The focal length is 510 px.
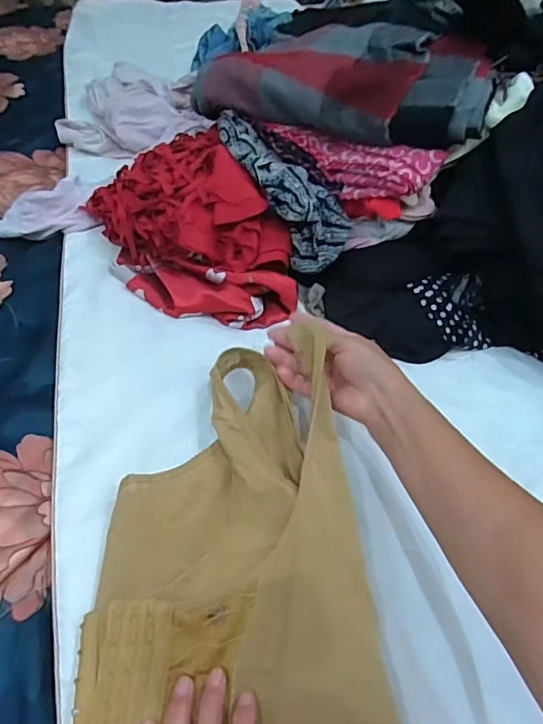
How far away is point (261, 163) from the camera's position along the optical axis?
60.4cm

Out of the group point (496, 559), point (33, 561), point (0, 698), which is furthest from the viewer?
point (33, 561)

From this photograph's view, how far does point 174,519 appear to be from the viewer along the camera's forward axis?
410mm

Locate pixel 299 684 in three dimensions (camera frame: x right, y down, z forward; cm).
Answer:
(1.9, 21.8, 34.6)

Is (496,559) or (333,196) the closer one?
(496,559)

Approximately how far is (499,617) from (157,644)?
231mm

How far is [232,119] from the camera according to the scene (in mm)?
627

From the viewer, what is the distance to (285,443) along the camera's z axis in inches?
18.58

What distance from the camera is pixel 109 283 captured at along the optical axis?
2.034ft

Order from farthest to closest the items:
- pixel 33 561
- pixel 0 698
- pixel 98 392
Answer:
pixel 98 392, pixel 33 561, pixel 0 698

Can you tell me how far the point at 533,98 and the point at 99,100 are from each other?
66.6 cm

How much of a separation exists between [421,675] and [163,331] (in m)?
0.410

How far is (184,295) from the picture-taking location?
597mm

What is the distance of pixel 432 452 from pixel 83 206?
0.535 metres

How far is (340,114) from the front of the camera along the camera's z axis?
0.585 meters

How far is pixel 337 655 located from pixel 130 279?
0.467m

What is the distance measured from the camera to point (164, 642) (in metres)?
0.367

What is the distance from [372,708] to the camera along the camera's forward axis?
0.339 metres

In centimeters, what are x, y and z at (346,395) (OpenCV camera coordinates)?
(6.7, 3.0, 46.1)

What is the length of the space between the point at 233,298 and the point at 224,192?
13.1cm

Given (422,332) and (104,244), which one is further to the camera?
(104,244)

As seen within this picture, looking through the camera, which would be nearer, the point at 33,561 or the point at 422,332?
the point at 33,561

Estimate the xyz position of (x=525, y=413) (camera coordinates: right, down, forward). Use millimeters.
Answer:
(262, 53, 529)
